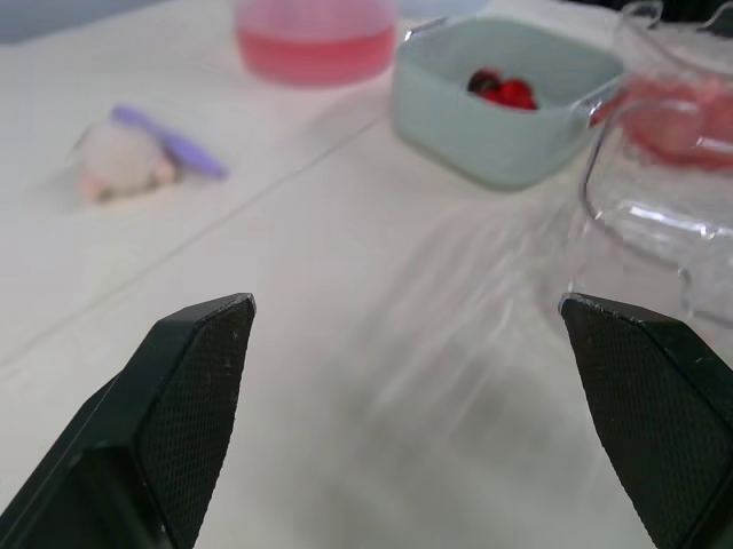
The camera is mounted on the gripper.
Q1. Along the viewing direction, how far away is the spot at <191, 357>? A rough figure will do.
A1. Around 7 cm

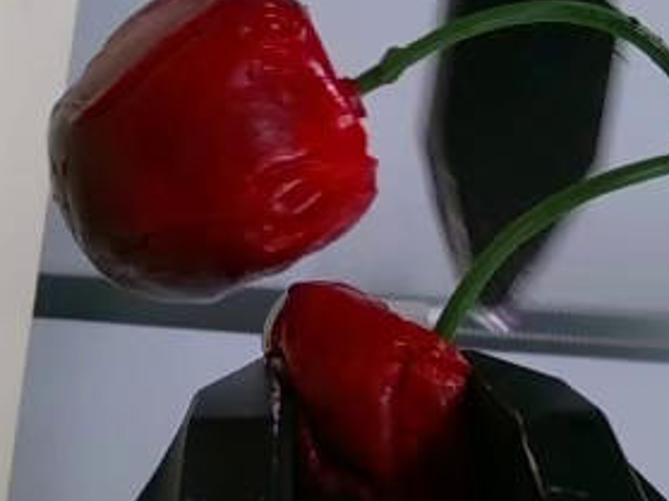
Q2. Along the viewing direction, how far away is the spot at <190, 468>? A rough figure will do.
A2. Around 7 cm

